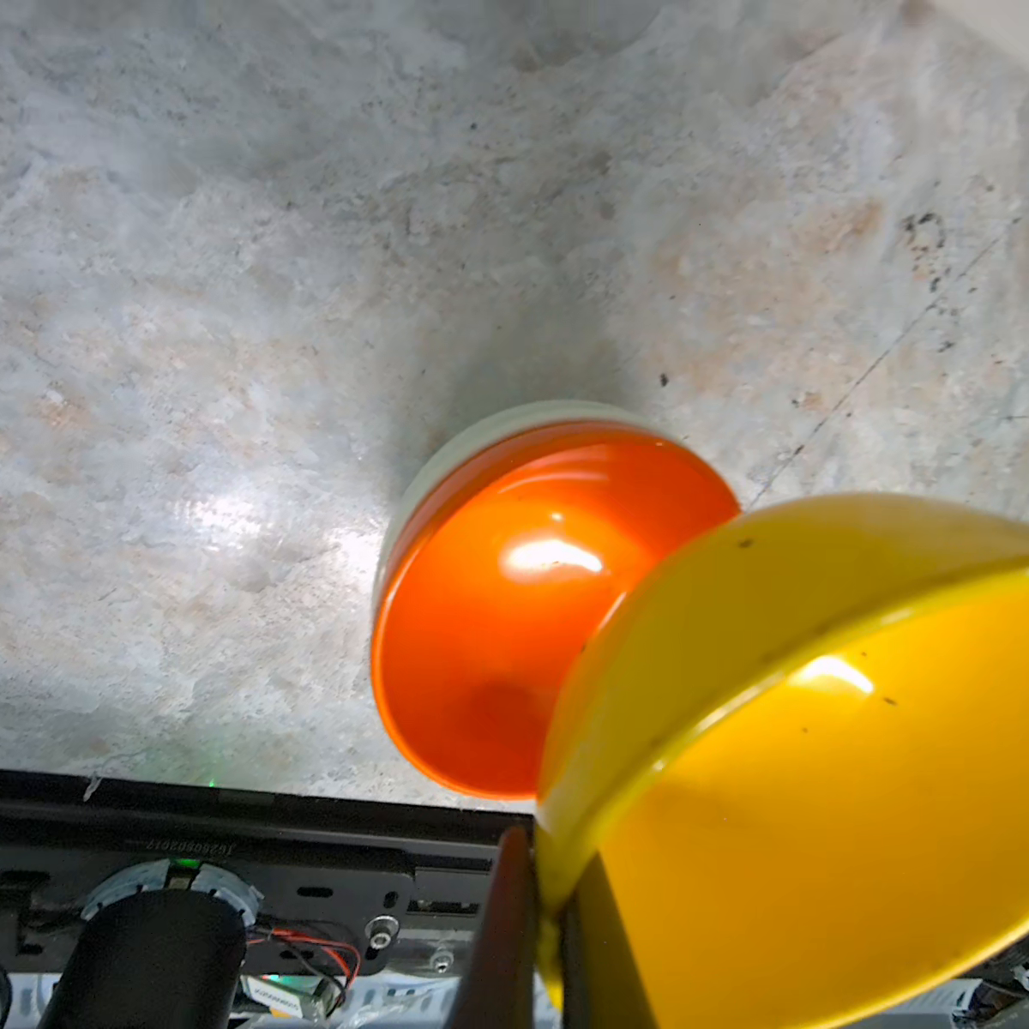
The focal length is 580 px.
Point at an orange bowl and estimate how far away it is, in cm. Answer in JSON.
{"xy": [555, 516], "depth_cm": 16.9}
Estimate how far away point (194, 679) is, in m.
0.224
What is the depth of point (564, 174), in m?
0.186
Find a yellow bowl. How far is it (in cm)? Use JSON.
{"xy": [887, 713], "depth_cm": 13.6}
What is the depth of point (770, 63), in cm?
18.7
